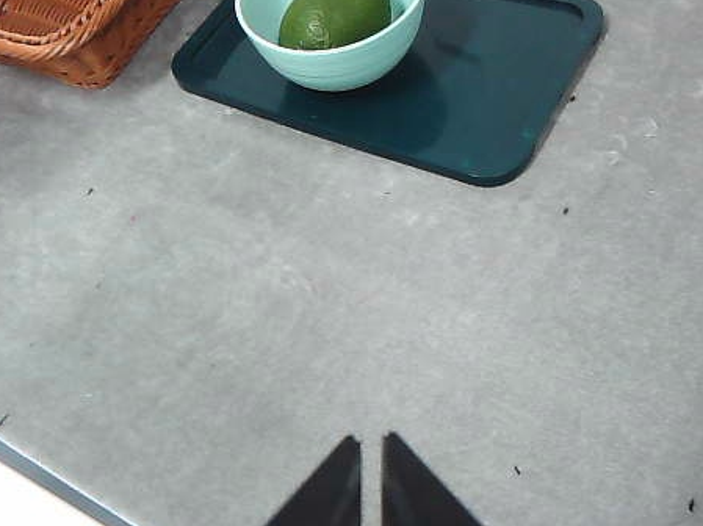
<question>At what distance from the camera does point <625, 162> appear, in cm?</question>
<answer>Point <625, 162> sits about 40.7 centimeters away.</answer>
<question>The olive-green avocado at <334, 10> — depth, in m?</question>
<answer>I'd estimate 0.438 meters.</answer>
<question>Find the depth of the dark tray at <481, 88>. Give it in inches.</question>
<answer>Depth: 17.9 inches.</answer>
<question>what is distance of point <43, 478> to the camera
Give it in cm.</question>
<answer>Roughly 36.9 centimeters.</answer>
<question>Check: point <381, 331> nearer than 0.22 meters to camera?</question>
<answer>no</answer>
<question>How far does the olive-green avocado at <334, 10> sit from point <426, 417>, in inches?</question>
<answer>Straight line: 10.0 inches.</answer>
